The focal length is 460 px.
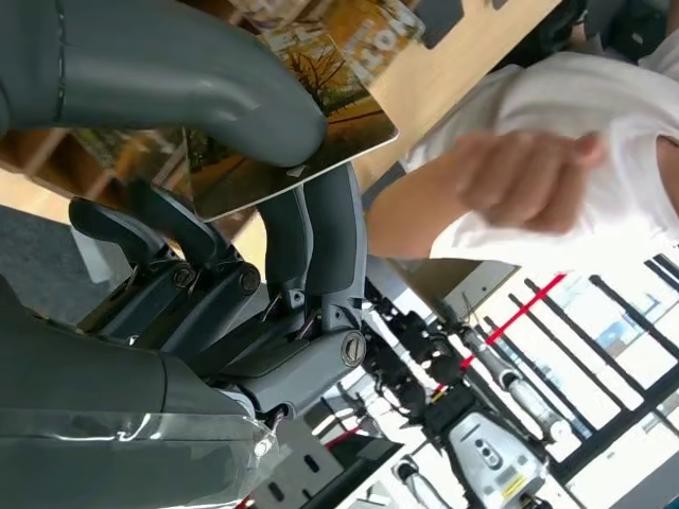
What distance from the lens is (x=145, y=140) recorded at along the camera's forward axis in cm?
19.9

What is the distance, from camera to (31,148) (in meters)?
0.197

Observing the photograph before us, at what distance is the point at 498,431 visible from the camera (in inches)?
80.29

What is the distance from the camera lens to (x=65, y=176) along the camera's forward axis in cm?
21.5

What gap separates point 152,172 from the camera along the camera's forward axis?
0.202 metres

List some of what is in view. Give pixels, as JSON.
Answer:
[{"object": "picture card", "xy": [336, 100]}]

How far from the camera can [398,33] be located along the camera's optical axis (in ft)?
0.666

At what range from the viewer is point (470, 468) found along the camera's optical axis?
78.31 inches

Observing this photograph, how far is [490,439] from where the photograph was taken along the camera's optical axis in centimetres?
202.7

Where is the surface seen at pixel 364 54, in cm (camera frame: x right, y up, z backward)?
(1.2, 9.1, -20.8)
